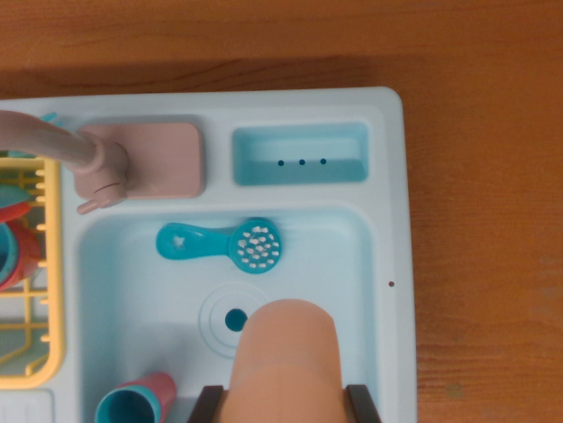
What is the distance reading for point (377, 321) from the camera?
1.201 ft

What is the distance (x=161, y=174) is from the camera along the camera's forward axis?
1.178 ft

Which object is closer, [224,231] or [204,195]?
[204,195]

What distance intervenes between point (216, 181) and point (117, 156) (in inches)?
2.62

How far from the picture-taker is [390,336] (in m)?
0.36

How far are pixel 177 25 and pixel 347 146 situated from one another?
189 millimetres

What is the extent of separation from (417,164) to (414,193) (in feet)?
0.08

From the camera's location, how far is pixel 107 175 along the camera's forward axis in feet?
1.07

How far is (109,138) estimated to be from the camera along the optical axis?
1.181 ft

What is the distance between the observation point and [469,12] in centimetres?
46.4

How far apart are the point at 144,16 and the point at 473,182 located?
0.31 meters

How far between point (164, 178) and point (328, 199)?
0.11m

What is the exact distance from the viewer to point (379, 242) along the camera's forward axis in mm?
366

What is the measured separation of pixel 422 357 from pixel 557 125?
0.22 metres

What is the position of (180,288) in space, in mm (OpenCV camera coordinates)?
(-79, 60, 433)

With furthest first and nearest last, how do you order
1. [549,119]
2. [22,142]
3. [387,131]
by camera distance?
[549,119] > [387,131] > [22,142]

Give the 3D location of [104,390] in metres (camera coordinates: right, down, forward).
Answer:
(-0.129, 0.131, 0.404)

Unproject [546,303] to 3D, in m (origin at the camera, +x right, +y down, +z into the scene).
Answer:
(0.219, 0.076, 0.455)

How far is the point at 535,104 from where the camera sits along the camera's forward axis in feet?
1.50

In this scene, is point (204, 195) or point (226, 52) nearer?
point (204, 195)

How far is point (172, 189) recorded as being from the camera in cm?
35.9

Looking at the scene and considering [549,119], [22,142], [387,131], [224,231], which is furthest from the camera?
[549,119]

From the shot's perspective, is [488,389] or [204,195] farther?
[488,389]
